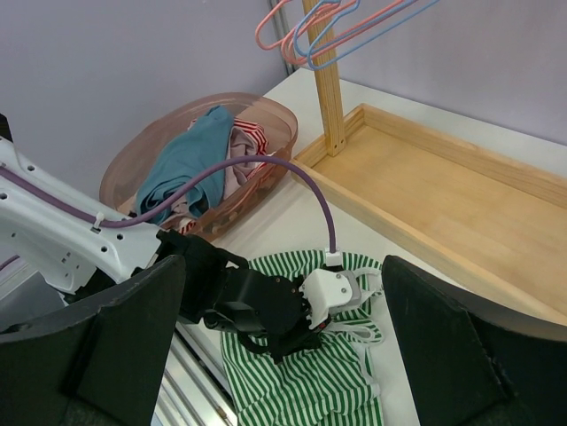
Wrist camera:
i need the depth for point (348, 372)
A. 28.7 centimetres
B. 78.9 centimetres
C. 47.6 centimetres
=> C
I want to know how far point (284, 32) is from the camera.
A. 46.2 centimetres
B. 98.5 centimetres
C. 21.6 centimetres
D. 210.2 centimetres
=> B
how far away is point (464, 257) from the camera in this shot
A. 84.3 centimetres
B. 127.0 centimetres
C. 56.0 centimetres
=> C
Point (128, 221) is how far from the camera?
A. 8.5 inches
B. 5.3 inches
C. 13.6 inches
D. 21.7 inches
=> C
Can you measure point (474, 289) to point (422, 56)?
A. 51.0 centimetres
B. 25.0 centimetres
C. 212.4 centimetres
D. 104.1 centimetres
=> A
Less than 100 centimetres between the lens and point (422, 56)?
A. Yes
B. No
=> A
